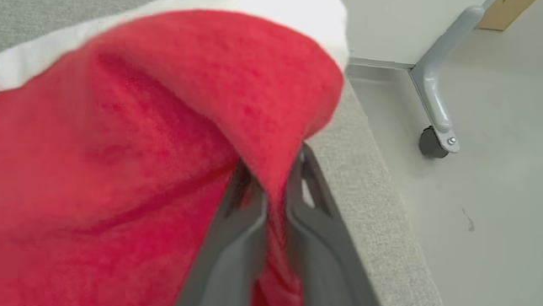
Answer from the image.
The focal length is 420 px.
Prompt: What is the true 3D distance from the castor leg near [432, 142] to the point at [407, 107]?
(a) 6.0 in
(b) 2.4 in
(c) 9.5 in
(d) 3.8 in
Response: (d)

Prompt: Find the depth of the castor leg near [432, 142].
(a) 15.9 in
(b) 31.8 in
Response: (b)

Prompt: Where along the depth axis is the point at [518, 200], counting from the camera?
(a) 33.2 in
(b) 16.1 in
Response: (a)

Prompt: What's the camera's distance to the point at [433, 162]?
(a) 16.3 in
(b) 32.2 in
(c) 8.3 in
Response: (b)

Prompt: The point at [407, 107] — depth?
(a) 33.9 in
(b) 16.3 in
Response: (a)

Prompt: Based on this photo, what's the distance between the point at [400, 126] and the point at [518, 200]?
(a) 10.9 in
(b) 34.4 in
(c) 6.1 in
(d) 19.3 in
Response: (a)

